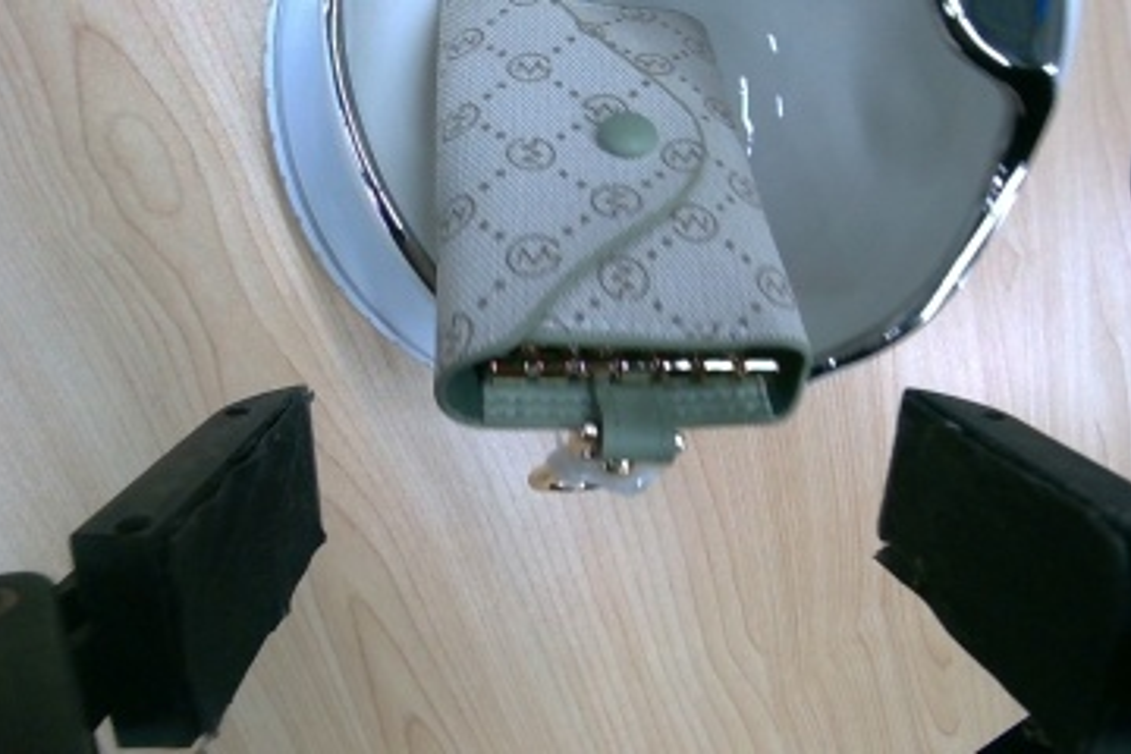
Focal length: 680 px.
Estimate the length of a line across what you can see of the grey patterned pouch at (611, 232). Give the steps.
True size ≈ 5.5 cm
Edge pixels: (441, 232), (768, 232)
Size in pixels = 768 - 441 = 327 px
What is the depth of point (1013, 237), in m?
0.27
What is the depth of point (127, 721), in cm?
6.3
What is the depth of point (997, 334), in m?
0.28
